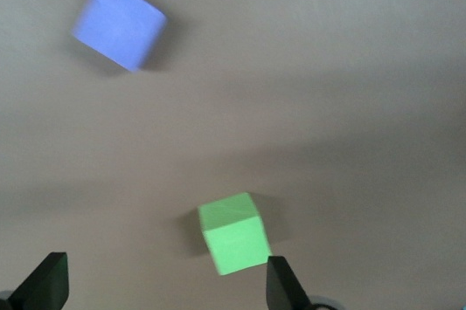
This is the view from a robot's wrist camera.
In the image, the sideways direction away from the green block at <232, 223> for the gripper is left.
For the purple block at <117, 24> to get to the green block at <232, 223>, it must be dragged across the image to the right.
Vertical direction in the photo, the purple block at <117, 24> to the green block at <232, 223>: down.
